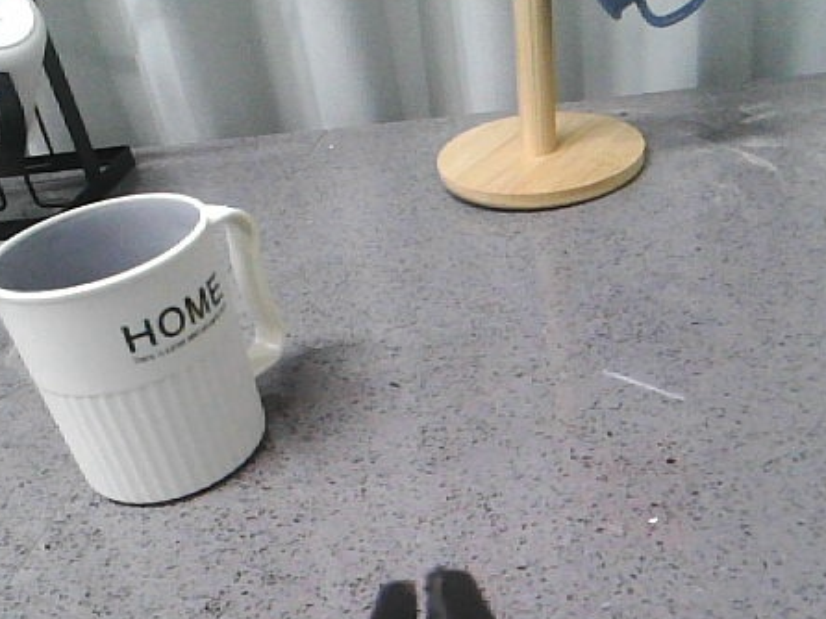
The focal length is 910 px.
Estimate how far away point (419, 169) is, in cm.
60.7
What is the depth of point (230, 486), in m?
0.36
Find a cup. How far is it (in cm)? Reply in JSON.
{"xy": [158, 351], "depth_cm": 32.1}
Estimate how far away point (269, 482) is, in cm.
35.5
